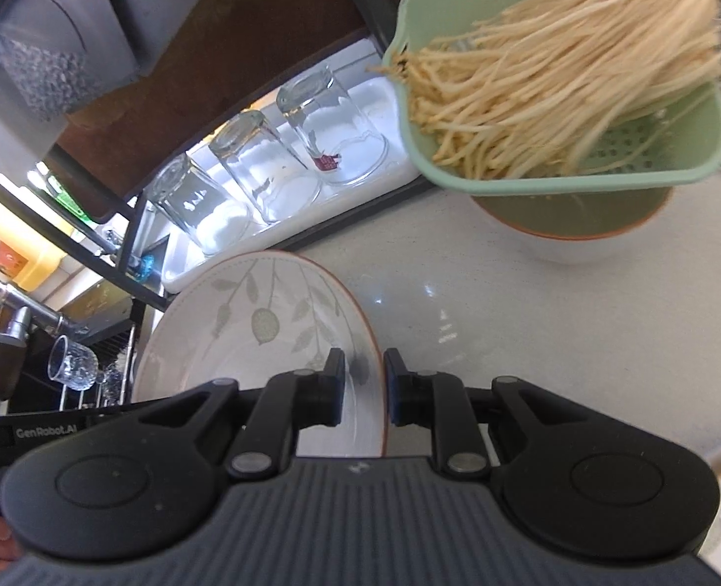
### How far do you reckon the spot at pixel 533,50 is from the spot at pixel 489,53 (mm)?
Approx. 19 mm

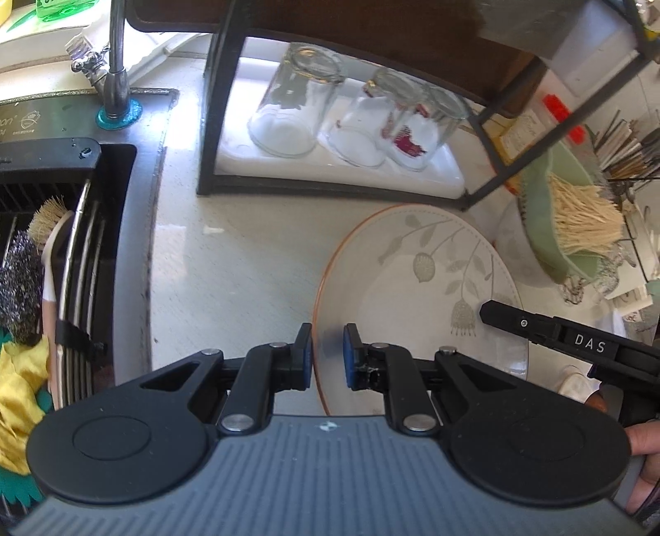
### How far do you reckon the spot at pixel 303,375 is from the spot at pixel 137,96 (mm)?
Approx. 282 mm

